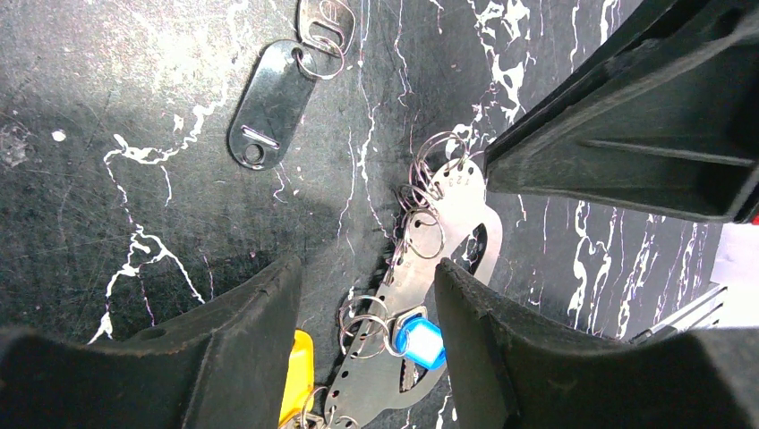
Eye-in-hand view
Left or right of the claw is the yellow tag at 299,386?
Answer: From what I can see, left.
please estimate depth for the yellow tag at 299,386
(Unit: centimeters)
Answer: About 17 centimetres.
